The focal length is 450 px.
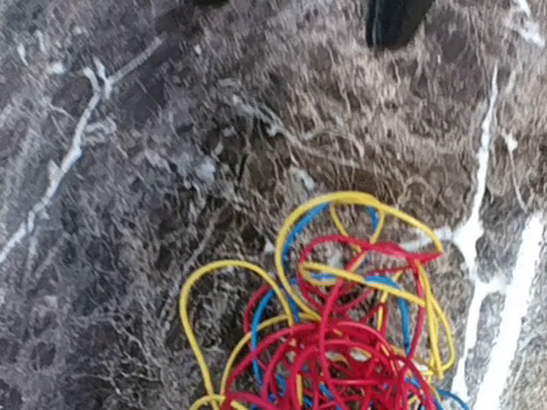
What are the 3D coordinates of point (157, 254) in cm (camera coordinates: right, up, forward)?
(-5.8, -2.4, 21.8)

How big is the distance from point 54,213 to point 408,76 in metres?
0.21

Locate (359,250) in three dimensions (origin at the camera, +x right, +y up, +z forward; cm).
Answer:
(3.8, -2.0, 19.9)

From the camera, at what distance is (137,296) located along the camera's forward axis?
0.700 feet

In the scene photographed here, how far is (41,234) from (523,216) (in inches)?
10.06

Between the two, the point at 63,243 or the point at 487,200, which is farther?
the point at 63,243

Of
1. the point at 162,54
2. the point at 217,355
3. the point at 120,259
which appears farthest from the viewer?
the point at 162,54

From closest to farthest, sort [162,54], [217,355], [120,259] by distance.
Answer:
[217,355]
[120,259]
[162,54]

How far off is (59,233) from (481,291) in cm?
21.9

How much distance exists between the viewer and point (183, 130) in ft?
0.77

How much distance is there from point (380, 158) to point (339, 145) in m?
0.02

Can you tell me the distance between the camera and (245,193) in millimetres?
220

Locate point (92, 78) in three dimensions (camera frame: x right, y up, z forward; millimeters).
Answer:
(-113, 78, 258)

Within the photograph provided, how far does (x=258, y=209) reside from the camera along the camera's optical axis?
0.22 m

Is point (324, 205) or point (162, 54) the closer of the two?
point (324, 205)

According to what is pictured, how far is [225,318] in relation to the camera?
20.4 cm

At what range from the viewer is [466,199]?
0.20 metres

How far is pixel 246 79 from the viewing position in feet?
0.79

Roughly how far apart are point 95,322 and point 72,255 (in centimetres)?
3.8

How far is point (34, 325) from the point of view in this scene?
0.22 metres

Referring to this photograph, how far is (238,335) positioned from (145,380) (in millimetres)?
52

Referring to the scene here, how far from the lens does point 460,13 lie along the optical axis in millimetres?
235
